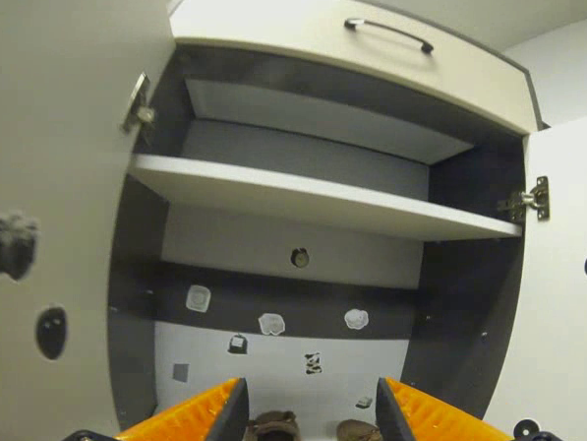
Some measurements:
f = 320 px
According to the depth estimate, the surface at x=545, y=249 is 309 millimetres from the camera.
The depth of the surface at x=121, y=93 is 237 millimetres.
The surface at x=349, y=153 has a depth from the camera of 599 millimetres.
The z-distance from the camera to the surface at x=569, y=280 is 260 millimetres.
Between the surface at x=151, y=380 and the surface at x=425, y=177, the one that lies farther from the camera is the surface at x=425, y=177.
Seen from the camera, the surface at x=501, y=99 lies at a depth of 362 millimetres.
